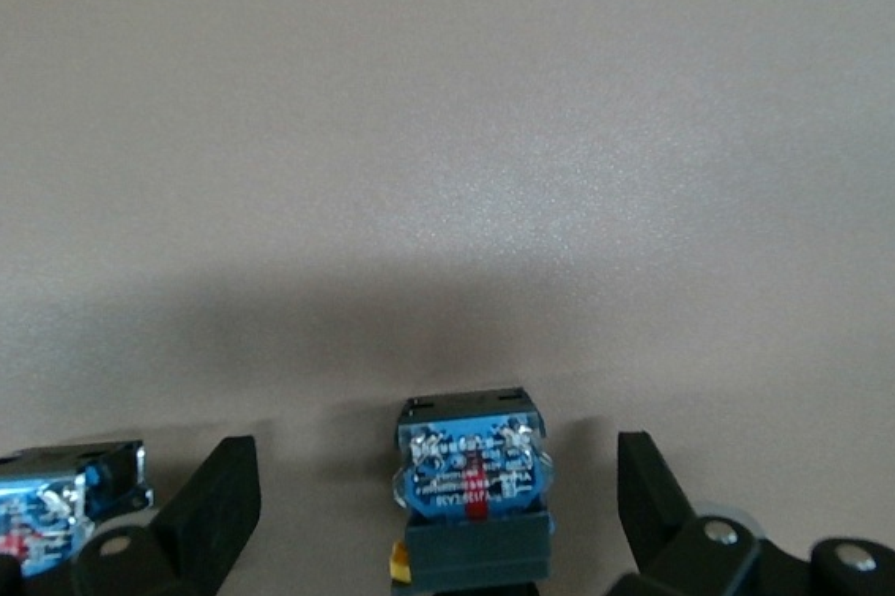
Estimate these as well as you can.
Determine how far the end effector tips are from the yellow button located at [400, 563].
~30 millimeters
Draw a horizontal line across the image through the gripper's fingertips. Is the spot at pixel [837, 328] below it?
no
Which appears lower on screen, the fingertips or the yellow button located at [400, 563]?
the yellow button located at [400, 563]
